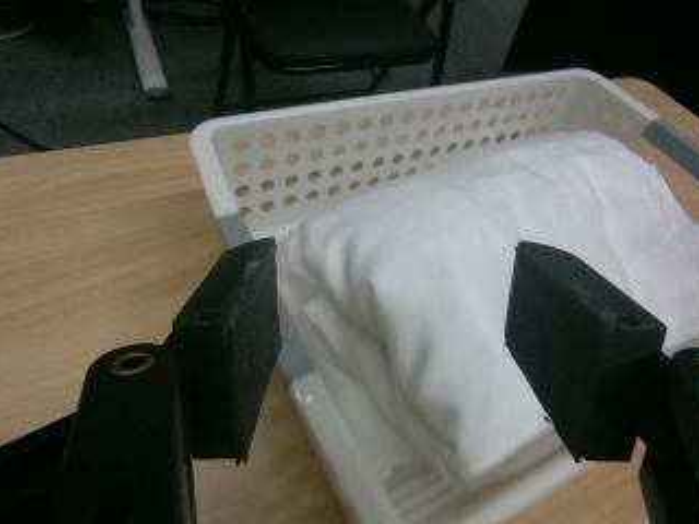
How far into the scene is point x=169, y=298, counting from the camera? Measure in mm. about 264 mm
How much distance separates the camera from point x=298, y=149? Measure in mm. about 270 mm
How much further from the camera does point x=302, y=249 appear to be than point x=621, y=444? Measure in mm. about 149 mm
Point x=662, y=370 closer than 130 mm to the lens? yes
closer one? point x=182, y=212 / point x=204, y=479 point x=204, y=479
Estimate the real-world distance between point x=621, y=444 and point x=662, y=370. Measure in mm. about 15 mm
how far is it point x=169, y=298 to point x=182, y=212
Measure in mm. about 66 mm
